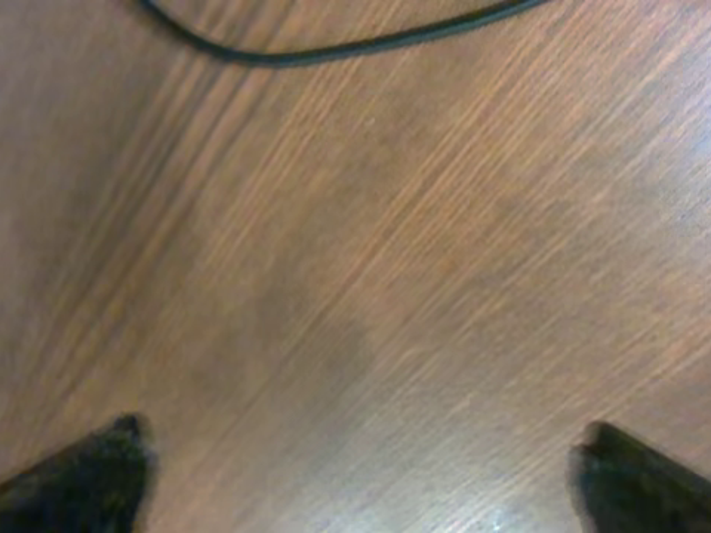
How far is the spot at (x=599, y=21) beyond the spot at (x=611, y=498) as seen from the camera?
2.4 inches.
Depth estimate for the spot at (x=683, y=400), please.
6.4 inches.
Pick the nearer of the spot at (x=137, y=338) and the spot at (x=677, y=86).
The spot at (x=677, y=86).
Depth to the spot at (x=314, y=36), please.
6.6 inches.
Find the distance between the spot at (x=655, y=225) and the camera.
6.0 inches.
